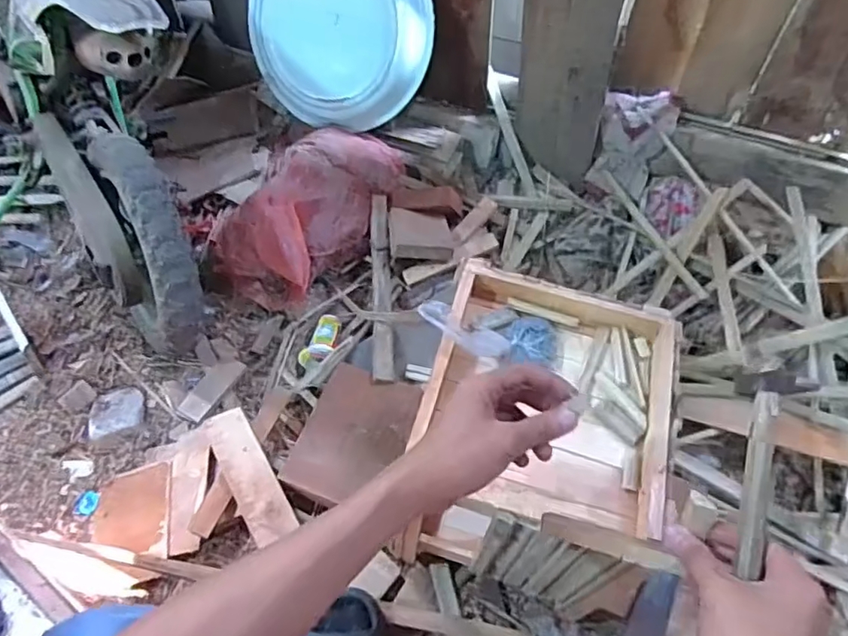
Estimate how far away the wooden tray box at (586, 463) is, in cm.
60.2
